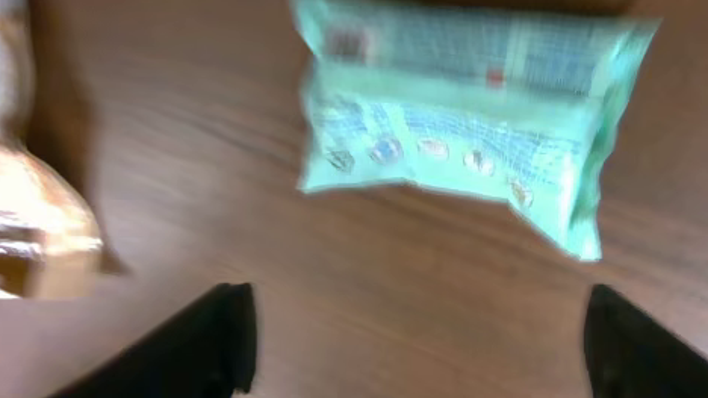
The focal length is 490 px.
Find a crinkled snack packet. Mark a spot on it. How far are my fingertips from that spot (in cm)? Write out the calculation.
Where the fingertips would meet: at (404, 312), depth ≈ 9.5 cm
Crinkled snack packet: at (465, 100), depth ≈ 16.8 cm
Forward = object depth − fingertip depth = 16.8 − 9.5 = 7.3 cm
Right of the fingertips ≈ 2.0 cm
Down from the fingertips ≈ -4.6 cm
Distance = √(forward² + right² + down²) = √(7.3² + 2.0² + (-4.6)²) = 8.9 cm
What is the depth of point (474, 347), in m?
0.23
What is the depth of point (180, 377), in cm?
7.0
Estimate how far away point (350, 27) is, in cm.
18.5
